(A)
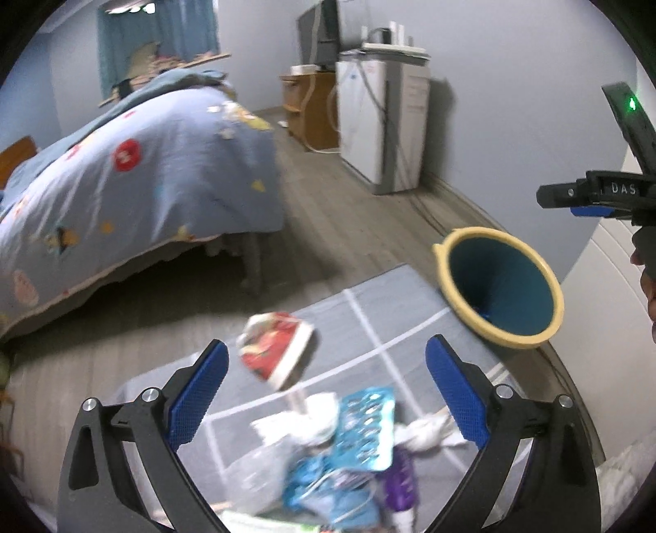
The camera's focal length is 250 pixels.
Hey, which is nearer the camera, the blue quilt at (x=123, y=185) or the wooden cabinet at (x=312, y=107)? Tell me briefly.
Should be the blue quilt.
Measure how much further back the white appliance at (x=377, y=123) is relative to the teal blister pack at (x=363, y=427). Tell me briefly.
Around 586 mm deeper.
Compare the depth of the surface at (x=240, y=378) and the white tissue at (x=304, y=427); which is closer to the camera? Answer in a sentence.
That's the white tissue at (x=304, y=427).
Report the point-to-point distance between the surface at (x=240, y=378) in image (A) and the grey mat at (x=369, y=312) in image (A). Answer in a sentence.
That's roughly 203 mm.
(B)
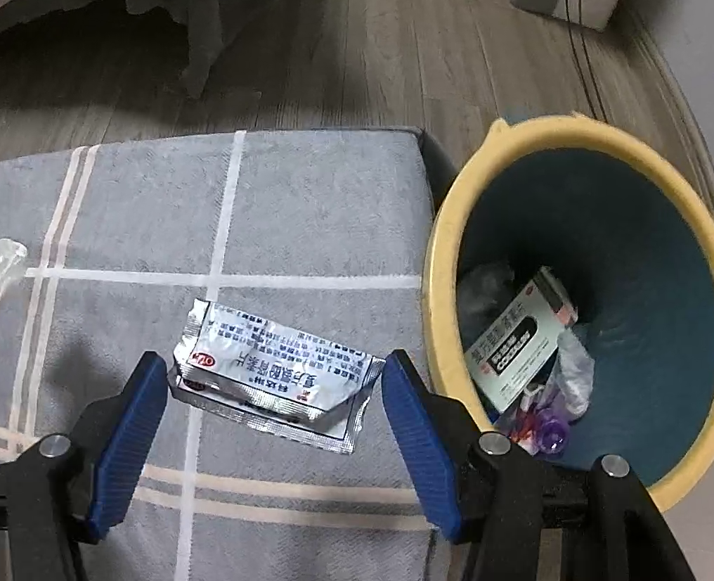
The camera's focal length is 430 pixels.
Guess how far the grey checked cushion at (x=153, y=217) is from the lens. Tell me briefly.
Roughly 257 mm.
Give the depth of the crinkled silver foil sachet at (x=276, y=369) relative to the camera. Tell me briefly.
About 114 mm from the camera.
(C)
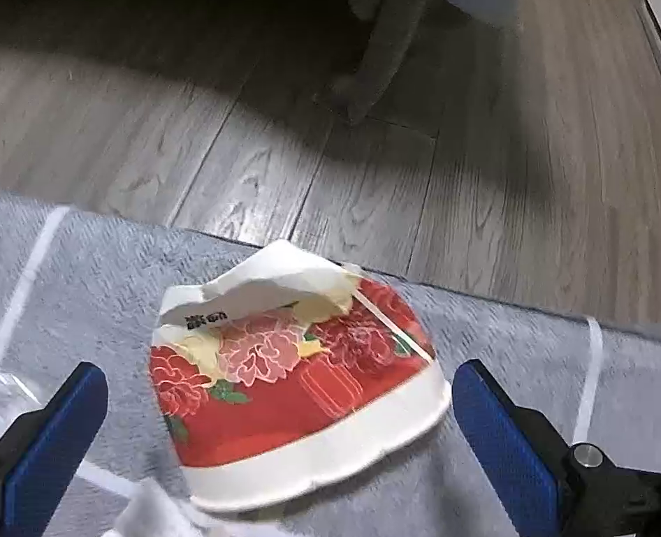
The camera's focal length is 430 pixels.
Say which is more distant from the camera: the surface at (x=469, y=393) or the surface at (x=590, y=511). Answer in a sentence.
It's the surface at (x=469, y=393).
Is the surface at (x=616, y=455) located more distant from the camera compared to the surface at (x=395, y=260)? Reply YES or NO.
NO.
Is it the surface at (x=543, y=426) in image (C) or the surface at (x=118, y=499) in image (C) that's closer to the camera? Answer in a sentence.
The closer one is the surface at (x=543, y=426) in image (C).
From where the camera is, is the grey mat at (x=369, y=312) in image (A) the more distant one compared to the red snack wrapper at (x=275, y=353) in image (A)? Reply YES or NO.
YES.
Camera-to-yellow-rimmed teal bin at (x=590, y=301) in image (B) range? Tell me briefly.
Maybe 396 mm.
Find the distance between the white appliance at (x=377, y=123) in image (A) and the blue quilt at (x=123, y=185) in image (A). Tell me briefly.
About 837 mm apart.
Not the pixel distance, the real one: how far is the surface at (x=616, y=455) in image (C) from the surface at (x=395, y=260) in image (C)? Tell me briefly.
Straight line: 296 mm.
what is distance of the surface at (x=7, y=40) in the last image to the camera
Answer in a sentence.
It's 492 mm away.
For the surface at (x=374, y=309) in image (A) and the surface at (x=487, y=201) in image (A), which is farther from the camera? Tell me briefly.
the surface at (x=487, y=201) in image (A)
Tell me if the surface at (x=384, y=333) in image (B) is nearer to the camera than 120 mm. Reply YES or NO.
NO.
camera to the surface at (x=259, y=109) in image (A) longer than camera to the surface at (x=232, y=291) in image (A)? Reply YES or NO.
YES.
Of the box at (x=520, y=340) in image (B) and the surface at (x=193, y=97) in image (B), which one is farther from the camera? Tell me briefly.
Probably the surface at (x=193, y=97) in image (B).
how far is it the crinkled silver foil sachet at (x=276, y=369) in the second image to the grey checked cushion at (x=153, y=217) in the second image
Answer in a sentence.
The distance is about 193 mm.
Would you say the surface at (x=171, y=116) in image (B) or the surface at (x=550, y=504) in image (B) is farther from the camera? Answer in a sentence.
The farther one is the surface at (x=171, y=116) in image (B).
